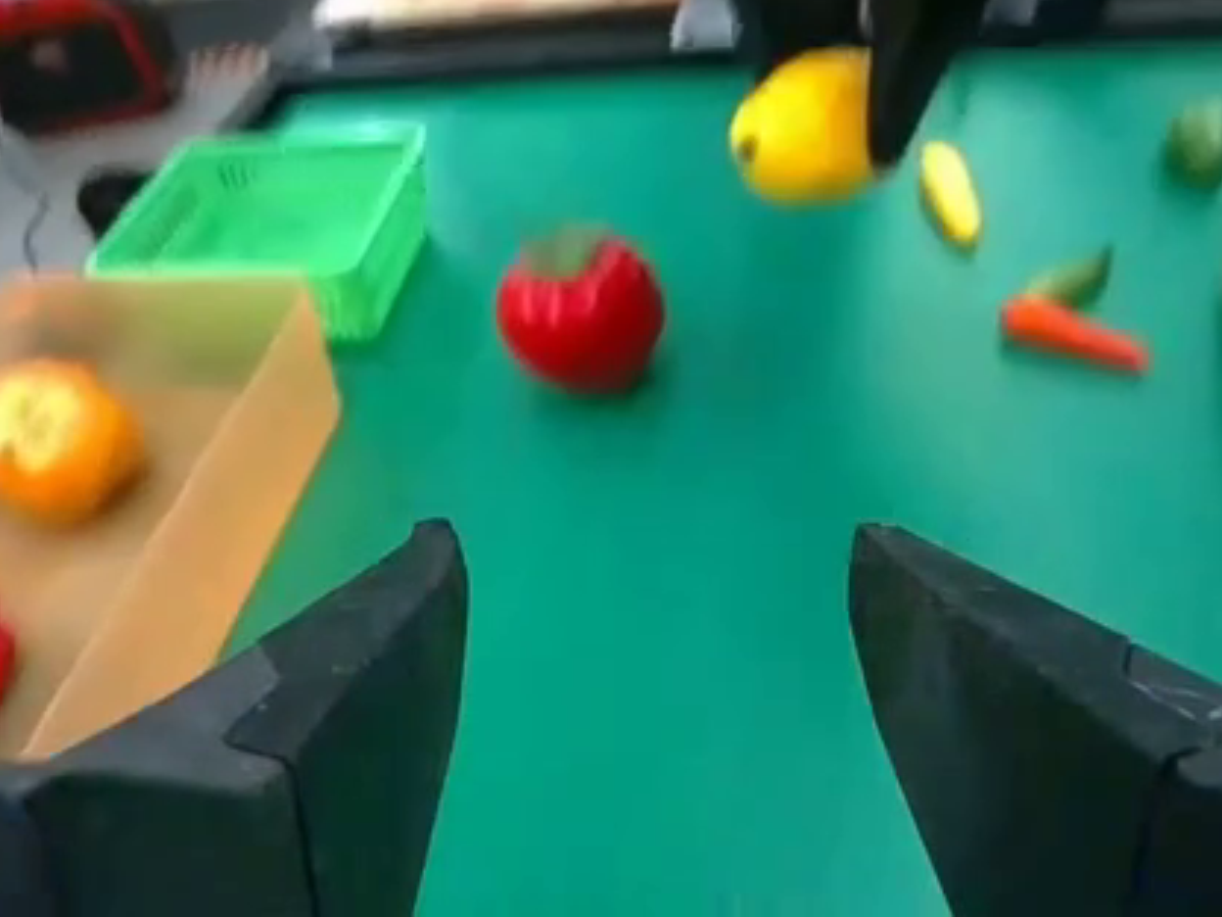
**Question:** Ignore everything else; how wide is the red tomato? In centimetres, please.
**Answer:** around 6.7cm

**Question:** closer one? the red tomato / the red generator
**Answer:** the red tomato

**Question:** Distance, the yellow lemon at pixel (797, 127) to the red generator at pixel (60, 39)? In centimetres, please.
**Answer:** around 273.1cm

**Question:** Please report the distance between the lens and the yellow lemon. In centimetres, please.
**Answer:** around 30.2cm

